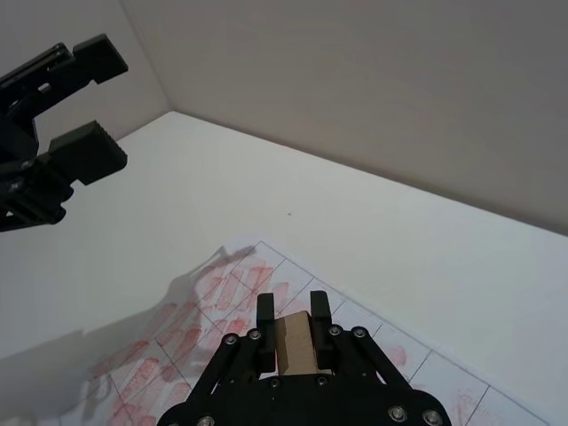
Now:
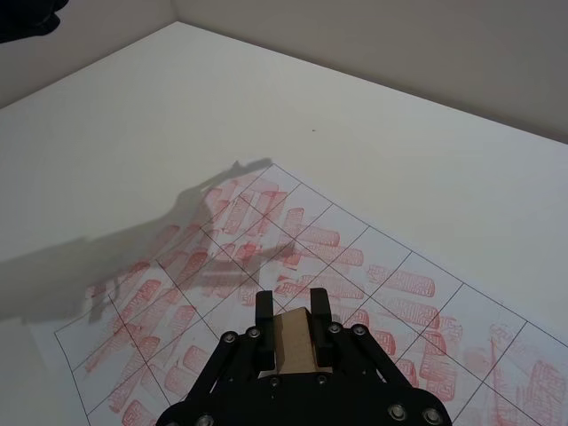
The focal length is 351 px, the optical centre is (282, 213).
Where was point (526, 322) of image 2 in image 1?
[489, 386]
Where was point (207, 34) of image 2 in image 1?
[202, 119]
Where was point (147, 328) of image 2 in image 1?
[145, 408]
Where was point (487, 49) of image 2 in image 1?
[436, 135]
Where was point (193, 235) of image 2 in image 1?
[189, 312]
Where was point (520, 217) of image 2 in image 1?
[478, 284]
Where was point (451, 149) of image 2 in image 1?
[416, 221]
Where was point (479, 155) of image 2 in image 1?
[441, 226]
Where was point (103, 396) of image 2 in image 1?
out of view
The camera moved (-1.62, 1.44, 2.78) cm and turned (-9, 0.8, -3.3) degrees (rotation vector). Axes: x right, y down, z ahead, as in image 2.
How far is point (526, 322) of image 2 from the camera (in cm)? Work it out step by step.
Same point in image 1: (489, 386)
Lens distortion: small
Corrected for the turn = (489, 386) rotated by (9, -0.8, 3.3) degrees = (462, 331)
Parallax in x = 462 - 526 = -64 px
Pixels from centre = 462 - 282 = 180 px
Depth = (focal length * move right - pixels from centre * move ahead) / parallax = (351 * (-1.62) - 180 * 2.78) / (-64) = (-568.62 - 500.4) / (-64) = -1069.02 / (-64) = 16.7 cm
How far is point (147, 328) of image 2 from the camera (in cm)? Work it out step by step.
Same point in image 1: (145, 408)
Lens distortion: small
Corrected for the turn = (145, 408) rotated by (9, -0.8, 3.3) degrees = (140, 334)
Parallax in x = 140 - 147 = -7 px, too small to triangulate
Depth by eye: about 22.8 cm
